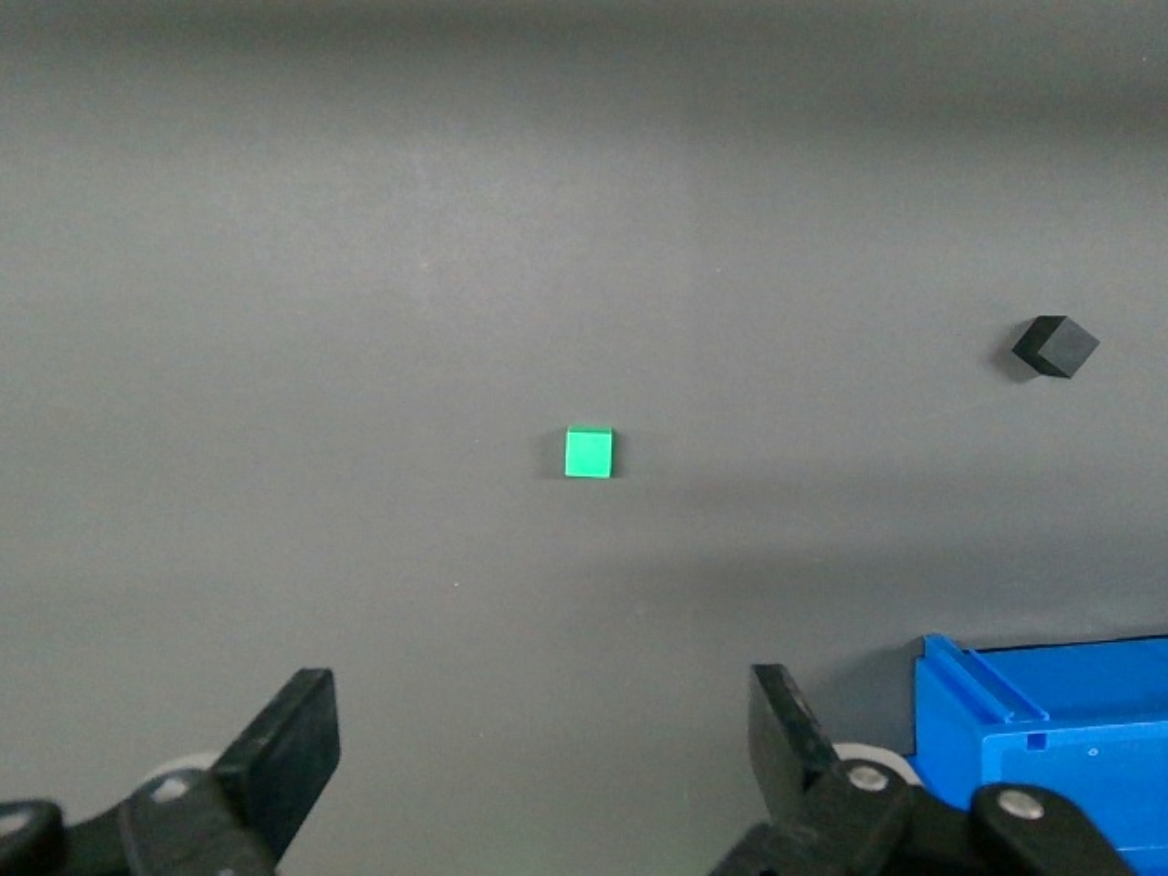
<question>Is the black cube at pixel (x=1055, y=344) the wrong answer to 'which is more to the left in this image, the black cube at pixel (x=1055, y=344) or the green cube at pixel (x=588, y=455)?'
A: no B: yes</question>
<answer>B: yes</answer>
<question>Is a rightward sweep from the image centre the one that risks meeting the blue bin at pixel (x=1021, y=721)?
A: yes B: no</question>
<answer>A: yes</answer>
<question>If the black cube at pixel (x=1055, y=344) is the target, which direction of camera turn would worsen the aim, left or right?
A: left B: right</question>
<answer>A: left</answer>
